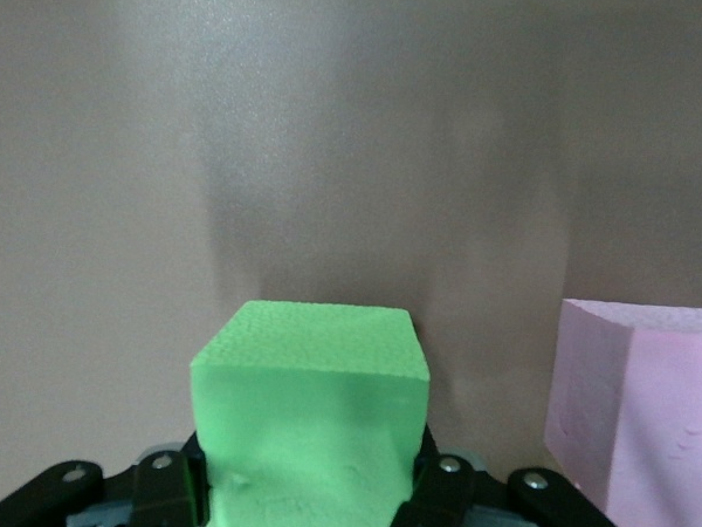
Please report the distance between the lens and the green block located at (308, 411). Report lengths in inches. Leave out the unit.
4.5
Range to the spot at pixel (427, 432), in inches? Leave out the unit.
5.3
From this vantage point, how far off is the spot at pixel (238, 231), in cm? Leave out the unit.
18.5
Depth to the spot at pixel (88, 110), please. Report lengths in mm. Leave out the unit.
181
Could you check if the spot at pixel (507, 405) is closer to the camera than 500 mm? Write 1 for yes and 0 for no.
1
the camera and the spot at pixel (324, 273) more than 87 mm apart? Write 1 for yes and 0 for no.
1
